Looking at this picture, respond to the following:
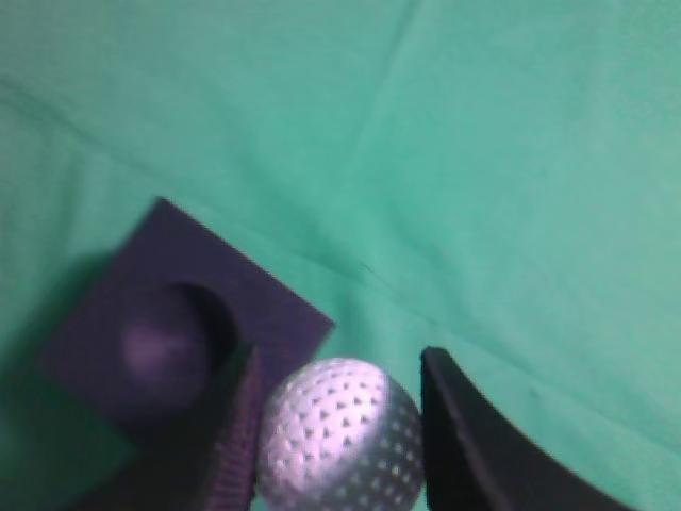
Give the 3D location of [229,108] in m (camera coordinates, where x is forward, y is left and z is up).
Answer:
(0.313, 0.068, 0.077)

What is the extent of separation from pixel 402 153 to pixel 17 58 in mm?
245

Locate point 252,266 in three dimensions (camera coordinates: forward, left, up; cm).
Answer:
(21.1, 3.7, -1.2)

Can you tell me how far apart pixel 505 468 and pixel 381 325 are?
213 mm

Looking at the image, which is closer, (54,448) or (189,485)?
(189,485)

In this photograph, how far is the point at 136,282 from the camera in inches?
8.02

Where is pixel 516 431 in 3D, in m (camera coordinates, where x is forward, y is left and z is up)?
(0.084, -0.028, -0.031)

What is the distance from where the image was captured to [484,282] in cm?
28.8

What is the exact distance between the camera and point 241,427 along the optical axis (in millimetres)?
88

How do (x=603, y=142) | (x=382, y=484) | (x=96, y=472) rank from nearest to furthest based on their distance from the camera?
(x=382, y=484)
(x=96, y=472)
(x=603, y=142)

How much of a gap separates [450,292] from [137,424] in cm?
16.9

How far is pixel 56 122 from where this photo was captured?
0.32 m

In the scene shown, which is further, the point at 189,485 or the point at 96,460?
the point at 96,460

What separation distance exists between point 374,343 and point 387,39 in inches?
7.11

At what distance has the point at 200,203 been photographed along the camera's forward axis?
30.2 centimetres

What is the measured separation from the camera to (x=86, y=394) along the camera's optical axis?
0.19 metres

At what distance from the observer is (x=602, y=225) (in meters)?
0.29

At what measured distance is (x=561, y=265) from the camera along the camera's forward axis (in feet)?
0.95

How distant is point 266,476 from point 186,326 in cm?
11.3

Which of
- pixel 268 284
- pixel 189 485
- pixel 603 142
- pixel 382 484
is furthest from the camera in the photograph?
pixel 603 142

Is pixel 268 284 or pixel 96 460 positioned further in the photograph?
pixel 96 460

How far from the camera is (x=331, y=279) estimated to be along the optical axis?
11.42 inches

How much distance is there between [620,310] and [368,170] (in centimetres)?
15.7
